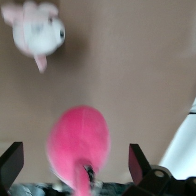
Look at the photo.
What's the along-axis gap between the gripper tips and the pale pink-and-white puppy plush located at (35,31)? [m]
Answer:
0.247 meters forward.
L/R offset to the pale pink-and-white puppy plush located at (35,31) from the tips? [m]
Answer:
It's 0.106 meters to the left.
